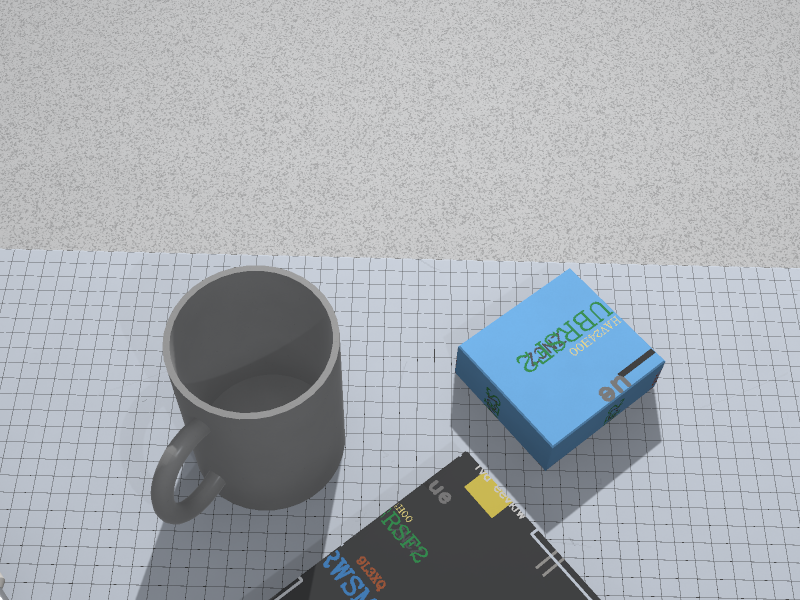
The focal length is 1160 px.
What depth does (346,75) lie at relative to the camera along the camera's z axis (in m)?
1.88

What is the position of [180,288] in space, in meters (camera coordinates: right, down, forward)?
(-0.122, -0.006, 0.643)

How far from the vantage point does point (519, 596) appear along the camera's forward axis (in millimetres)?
529

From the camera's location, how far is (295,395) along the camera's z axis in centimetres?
60.5

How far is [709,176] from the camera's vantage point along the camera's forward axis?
1781mm

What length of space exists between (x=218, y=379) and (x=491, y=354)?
14.0 centimetres

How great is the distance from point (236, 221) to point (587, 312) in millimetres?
1173

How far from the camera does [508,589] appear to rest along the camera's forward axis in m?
0.53

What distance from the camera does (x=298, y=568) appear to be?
22.10 inches

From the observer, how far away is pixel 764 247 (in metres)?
1.71

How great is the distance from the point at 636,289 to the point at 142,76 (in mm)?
1381

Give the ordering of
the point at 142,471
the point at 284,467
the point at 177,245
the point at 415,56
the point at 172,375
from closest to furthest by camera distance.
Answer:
1. the point at 172,375
2. the point at 284,467
3. the point at 142,471
4. the point at 177,245
5. the point at 415,56

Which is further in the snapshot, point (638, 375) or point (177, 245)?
point (177, 245)

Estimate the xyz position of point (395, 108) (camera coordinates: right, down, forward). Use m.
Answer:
(-0.007, -0.305, 1.840)

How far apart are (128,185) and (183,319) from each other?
1.28 metres

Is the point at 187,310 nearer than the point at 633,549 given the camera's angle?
Yes

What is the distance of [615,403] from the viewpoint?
23.03 inches
